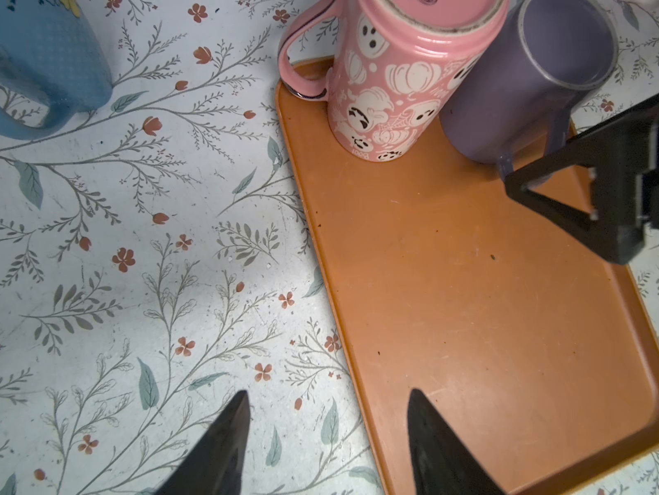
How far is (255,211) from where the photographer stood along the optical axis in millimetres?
232

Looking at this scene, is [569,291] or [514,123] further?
[569,291]

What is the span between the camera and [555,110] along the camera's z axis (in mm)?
194

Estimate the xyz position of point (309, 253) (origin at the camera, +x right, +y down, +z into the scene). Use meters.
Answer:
(-0.017, 0.005, 0.233)

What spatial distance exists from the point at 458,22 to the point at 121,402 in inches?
12.13

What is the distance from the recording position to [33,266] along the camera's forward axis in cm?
20.7

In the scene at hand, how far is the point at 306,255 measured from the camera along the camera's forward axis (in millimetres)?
232

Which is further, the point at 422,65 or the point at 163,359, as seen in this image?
the point at 163,359

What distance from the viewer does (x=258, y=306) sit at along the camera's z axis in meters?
0.223

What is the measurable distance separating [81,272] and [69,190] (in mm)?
62

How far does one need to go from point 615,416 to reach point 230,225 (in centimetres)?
36.6

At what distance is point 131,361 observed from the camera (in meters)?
0.207

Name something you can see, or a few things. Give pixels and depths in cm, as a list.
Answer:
- blue mug [31, 56]: 16.5 cm
- pink ghost-print mug [394, 86]: 15.9 cm
- orange tray [488, 321]: 24.0 cm

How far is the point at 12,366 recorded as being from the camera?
0.646 feet

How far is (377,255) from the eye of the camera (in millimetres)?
236

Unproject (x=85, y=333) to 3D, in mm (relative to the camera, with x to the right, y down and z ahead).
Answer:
(-182, 60, 205)

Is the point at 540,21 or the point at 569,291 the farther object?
the point at 569,291

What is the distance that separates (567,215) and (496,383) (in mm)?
142
